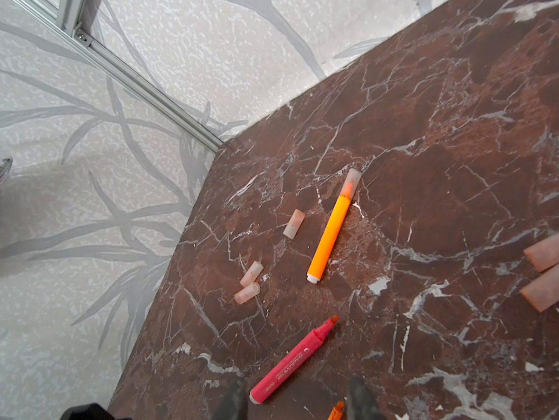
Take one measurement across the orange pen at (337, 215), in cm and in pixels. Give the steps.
True size ≈ 13.5 cm
Edges: (311, 282), (356, 170)
Size in the image = sqrt((356 - 311)^2 + (282 - 170)^2) = 121 px
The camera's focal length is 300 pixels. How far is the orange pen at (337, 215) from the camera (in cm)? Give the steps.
Depth = focal length * true size / size in the image = 300 * 13.5 / 121 = 33.5 cm
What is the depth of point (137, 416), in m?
0.47
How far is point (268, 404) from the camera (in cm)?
30.2
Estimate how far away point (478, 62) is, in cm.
31.0
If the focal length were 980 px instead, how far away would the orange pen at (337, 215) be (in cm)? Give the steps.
Depth = focal length * true size / size in the image = 980 * 13.5 / 121 = 109.3 cm
